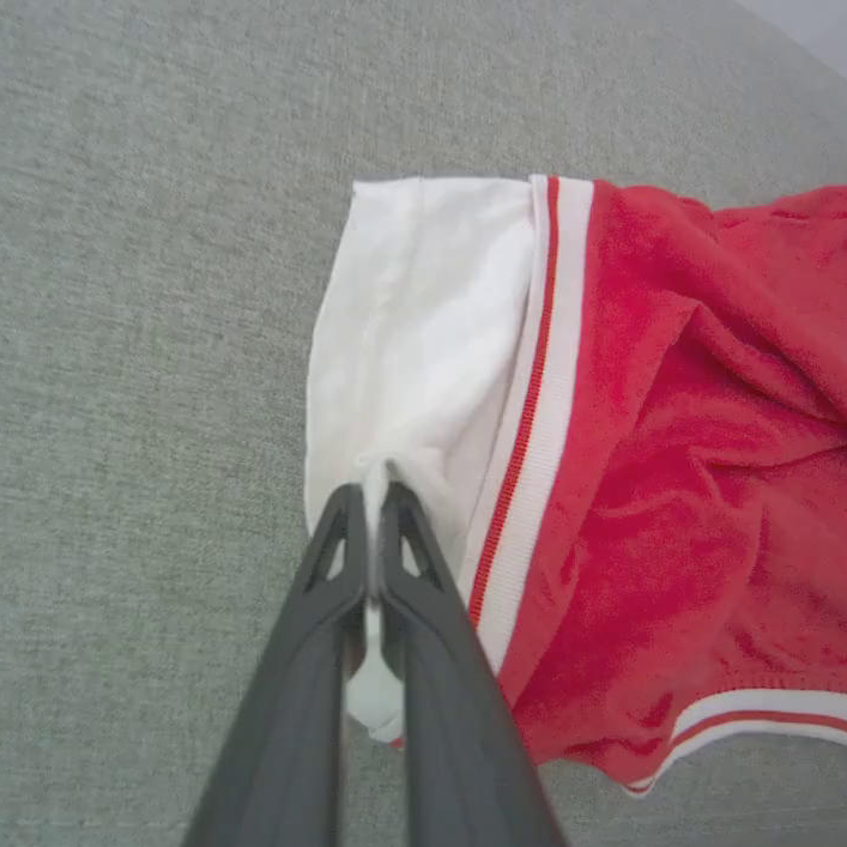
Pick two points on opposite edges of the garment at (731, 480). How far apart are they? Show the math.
Real size ≈ 18.2 cm
Opposite edges: (722, 209), (740, 732)
Size in pixels = √((740 − 722)² + (732 − 209)²) = 523 px
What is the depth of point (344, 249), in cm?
15.4
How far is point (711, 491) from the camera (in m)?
0.156
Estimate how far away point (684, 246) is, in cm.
16.6
